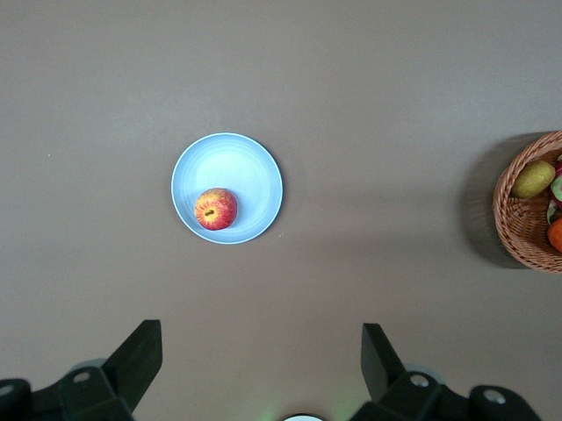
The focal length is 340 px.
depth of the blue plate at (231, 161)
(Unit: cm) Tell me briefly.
From the viewpoint of this photo, the blue plate at (231, 161) is 61.7 centimetres away.
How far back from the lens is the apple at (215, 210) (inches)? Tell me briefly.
The range from the camera to the apple at (215, 210) is 22.6 inches.
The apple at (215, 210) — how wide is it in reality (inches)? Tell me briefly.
The real width of the apple at (215, 210) is roughly 2.8 inches.
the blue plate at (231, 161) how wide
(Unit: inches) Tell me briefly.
The blue plate at (231, 161) is approximately 7.8 inches in width.
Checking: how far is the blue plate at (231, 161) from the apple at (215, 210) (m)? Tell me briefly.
The 3D distance between the blue plate at (231, 161) and the apple at (215, 210) comes to 0.102 metres.
